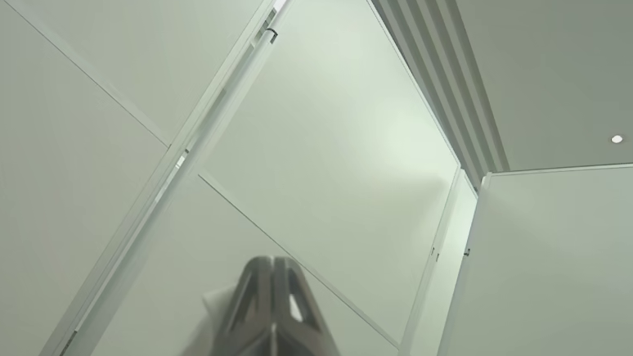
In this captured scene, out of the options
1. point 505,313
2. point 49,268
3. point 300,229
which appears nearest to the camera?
point 49,268

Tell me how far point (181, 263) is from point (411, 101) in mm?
986

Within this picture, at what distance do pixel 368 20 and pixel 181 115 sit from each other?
0.70 meters

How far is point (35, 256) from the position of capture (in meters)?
0.56

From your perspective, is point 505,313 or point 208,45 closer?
point 208,45

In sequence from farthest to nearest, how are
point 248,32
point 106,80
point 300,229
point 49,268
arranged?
point 300,229 > point 248,32 > point 106,80 > point 49,268

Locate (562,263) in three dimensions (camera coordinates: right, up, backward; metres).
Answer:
(0.661, -0.231, -1.109)

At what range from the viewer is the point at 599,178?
1206mm

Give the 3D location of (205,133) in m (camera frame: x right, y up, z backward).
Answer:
(-0.221, 0.087, -0.803)

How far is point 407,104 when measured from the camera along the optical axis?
55.34 inches

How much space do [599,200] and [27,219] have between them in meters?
1.35

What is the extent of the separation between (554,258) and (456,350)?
14.46 inches

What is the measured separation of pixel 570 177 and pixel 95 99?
1.27m

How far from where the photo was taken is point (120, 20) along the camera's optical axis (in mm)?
682

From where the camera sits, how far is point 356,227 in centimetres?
118.0

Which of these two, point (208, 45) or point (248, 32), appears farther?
point (248, 32)

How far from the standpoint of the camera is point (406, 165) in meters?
1.40

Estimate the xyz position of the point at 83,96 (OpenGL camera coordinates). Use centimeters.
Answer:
(-37.2, 13.0, -62.9)

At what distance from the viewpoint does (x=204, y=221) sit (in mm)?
792

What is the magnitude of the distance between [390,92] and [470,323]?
2.415 ft

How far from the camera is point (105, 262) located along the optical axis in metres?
0.64

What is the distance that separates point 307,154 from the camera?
1.03m

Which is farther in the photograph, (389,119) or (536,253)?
(389,119)
